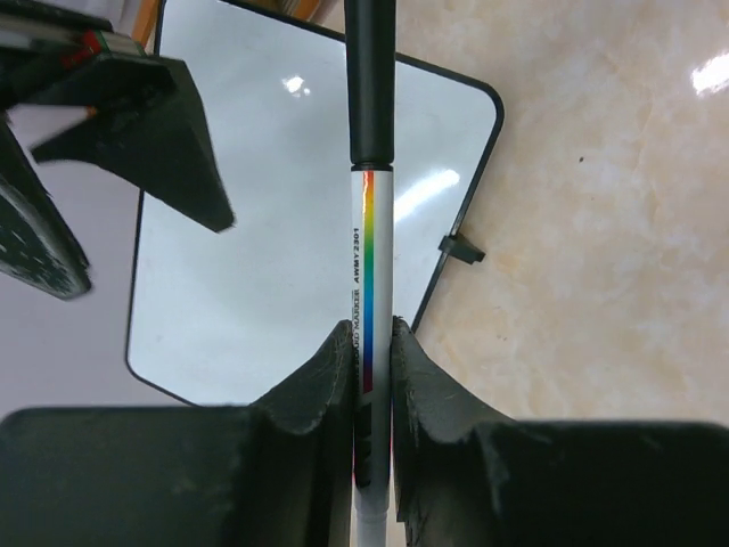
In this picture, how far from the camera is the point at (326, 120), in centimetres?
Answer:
About 36.0 cm.
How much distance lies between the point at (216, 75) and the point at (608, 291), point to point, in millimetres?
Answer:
approx 351 mm
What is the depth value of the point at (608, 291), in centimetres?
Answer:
It's 30.9 cm away.
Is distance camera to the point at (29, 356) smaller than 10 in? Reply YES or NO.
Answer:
NO
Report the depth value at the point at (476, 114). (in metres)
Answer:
The point at (476, 114) sits about 0.329 m away.
